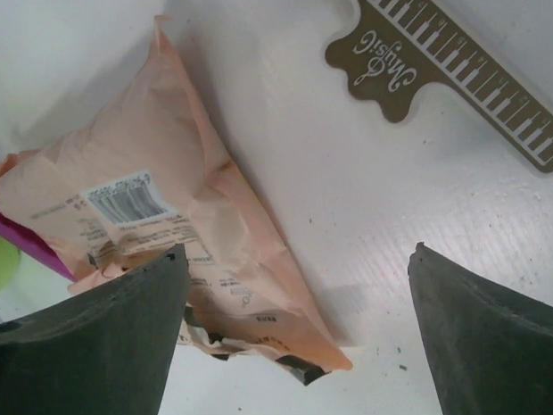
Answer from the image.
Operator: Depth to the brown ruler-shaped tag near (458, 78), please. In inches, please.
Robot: Approximately 5.5in.
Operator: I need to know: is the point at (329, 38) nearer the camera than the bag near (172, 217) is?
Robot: Yes
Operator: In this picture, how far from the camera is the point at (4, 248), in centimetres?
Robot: The point at (4, 248) sits about 48.7cm away.
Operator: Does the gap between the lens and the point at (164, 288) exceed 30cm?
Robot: No
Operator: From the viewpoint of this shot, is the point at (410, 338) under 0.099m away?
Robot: No
